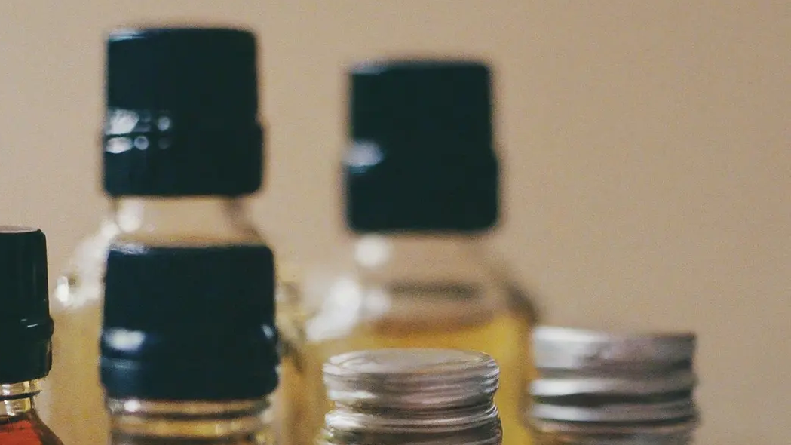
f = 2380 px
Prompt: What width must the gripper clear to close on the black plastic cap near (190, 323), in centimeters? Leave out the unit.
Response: 1.9

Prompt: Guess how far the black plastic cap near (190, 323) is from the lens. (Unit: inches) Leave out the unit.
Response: 10.4

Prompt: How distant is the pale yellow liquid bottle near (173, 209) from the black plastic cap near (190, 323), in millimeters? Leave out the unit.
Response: 41

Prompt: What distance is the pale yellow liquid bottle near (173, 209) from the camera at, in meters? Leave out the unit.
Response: 0.302

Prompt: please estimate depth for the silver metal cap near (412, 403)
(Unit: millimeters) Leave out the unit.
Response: 272

